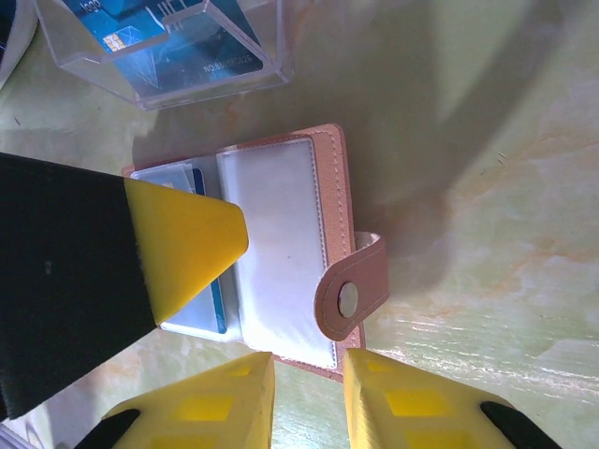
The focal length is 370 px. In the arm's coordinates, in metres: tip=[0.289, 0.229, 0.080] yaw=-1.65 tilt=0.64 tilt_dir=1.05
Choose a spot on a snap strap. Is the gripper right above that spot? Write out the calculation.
Snap strap: at (351, 297)
Going straight down, the gripper lands at: (400, 289)
Error right in the picture ≈ 0.003 m
Error up in the picture ≈ 0.013 m, after correcting for the viewing angle (in raw pixels, the point is below the landing spot)
Picture right, in the arm's axes = (cos(yaw), sin(yaw)) = (cos(-1.65), sin(-1.65)) = (-0.079, -0.997)
Picture up, in the arm's axes = (-sin(yaw), cos(yaw)) = (0.997, -0.079)
Move = error right × picture right + error up × picture up = 0.003 × (-0.079, -0.997) + 0.013 × (0.997, -0.079) = (0.013, -0.004) m
Goal = tip + move = (0.289, 0.229) + (0.013, -0.004) = (0.302, 0.225) m
Length of the move = √(0.013² + (-0.004)²) = 0.014 m
Lined up (within 0.02 m)? 0.014 < 0.02, so yes
